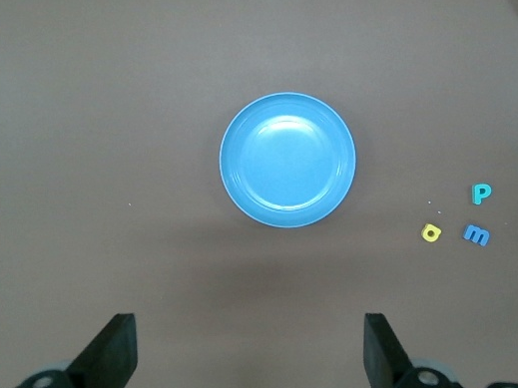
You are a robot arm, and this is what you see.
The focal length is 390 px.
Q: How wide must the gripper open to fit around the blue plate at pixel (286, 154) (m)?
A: 0.196
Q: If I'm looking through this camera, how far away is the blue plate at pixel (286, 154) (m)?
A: 0.578
